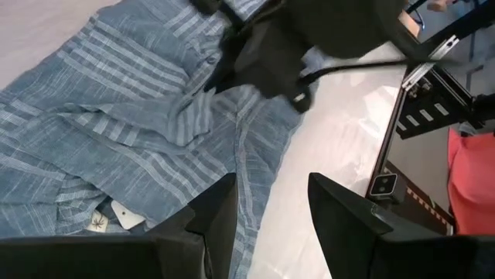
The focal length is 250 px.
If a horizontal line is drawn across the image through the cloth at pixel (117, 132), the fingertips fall below it.
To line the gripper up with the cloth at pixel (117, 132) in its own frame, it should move 157 millimetres to the left and 29 millimetres down.
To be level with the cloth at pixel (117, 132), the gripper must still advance 166 millimetres.
